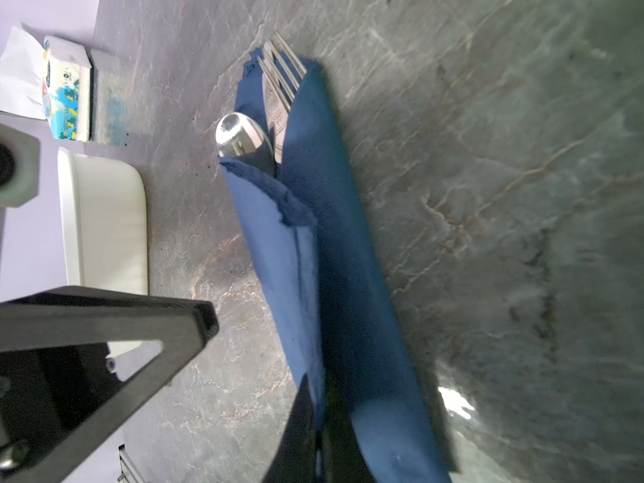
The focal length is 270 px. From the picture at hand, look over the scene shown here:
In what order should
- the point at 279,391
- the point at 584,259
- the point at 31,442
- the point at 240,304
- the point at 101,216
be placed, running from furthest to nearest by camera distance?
the point at 101,216 → the point at 240,304 → the point at 279,391 → the point at 31,442 → the point at 584,259

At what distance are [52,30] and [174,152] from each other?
472 mm

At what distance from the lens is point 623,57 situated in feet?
0.21

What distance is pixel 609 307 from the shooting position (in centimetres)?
7.0

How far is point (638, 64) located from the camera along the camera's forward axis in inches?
2.44

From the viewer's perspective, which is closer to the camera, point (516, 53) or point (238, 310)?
point (516, 53)

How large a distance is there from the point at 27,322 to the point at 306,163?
0.380ft

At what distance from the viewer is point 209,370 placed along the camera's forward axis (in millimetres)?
237

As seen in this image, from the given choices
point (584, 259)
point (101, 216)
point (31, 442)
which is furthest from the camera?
point (101, 216)

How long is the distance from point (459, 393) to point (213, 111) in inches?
8.23

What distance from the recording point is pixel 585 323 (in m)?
0.07

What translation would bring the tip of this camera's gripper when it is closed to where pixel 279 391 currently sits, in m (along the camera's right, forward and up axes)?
(-0.024, 0.073, -0.039)

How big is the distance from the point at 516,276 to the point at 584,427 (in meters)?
0.04

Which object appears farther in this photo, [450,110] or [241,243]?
[241,243]

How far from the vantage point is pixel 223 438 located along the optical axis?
23.0 cm

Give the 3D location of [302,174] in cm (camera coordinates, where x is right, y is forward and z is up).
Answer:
(-1.0, 12.9, 3.0)

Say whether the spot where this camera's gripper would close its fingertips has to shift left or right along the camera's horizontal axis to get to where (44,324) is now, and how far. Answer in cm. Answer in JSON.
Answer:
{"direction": "left", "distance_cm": 9.3}

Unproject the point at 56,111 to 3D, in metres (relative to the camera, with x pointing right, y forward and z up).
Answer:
(-0.471, 0.465, 0.216)

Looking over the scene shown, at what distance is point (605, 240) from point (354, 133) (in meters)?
0.09

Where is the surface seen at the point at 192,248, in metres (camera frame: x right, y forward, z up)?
(-0.114, 0.237, -0.005)

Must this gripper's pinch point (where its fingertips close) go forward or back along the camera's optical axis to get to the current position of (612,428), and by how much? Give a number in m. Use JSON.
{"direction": "back", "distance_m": 0.024}

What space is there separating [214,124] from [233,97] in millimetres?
29

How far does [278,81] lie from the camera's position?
0.458 ft

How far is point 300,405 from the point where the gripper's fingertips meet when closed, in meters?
0.02

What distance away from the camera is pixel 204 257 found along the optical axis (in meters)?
0.22

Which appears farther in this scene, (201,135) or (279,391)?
(201,135)

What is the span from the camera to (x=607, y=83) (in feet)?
0.21
